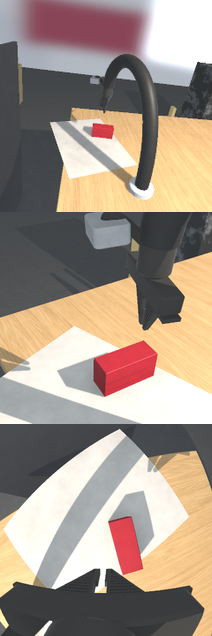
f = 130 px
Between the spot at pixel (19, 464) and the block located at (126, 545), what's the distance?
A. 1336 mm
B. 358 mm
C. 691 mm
C. 691 mm
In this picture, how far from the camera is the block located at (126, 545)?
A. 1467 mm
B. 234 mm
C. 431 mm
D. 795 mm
B. 234 mm
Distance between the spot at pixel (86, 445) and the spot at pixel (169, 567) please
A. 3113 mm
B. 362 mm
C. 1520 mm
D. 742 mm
D. 742 mm
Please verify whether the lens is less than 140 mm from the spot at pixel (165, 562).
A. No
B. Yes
A. No
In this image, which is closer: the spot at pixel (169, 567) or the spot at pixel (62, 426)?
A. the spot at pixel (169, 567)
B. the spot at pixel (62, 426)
A. the spot at pixel (169, 567)
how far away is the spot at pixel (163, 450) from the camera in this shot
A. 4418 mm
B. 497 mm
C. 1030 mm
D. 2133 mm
C. 1030 mm
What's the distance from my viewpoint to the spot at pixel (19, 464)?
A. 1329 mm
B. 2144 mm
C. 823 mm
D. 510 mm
D. 510 mm
